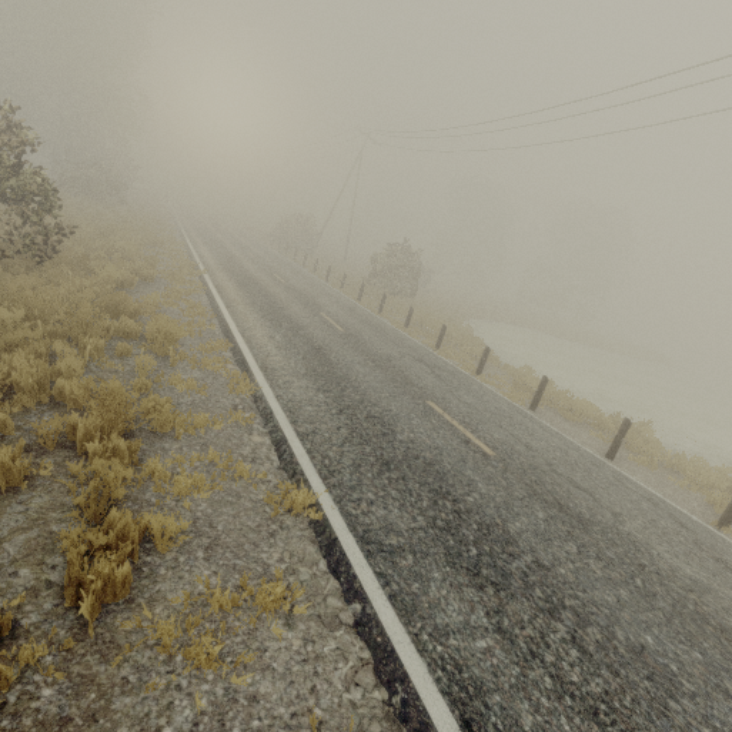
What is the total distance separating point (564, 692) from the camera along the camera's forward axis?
3.70 metres

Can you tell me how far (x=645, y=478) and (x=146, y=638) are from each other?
34.6ft

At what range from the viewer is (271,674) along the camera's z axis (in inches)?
130

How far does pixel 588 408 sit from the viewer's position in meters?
13.8

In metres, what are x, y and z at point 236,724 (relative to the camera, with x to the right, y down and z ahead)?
(-0.86, 2.36, 2.92)

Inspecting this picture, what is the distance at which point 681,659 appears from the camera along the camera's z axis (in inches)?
175

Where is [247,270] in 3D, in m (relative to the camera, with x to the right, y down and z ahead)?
(-5.49, -4.37, 21.02)

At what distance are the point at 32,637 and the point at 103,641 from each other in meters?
0.45

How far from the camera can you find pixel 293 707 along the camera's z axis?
123 inches

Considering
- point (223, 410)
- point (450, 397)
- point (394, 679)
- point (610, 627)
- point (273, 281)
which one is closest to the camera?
point (394, 679)

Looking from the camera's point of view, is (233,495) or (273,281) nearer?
(233,495)

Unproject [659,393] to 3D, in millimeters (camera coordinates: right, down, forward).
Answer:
(17615, 1686, 28019)

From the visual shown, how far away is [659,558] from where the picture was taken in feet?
20.7

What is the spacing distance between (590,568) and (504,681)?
243 centimetres

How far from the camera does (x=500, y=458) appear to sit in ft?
26.3

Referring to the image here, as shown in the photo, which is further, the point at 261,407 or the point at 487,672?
the point at 261,407

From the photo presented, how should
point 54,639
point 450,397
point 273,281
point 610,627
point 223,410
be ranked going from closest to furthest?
point 54,639 < point 610,627 < point 223,410 < point 450,397 < point 273,281

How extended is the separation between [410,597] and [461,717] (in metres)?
1.09

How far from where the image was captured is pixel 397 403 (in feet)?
30.4

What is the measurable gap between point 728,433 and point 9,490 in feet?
88.2
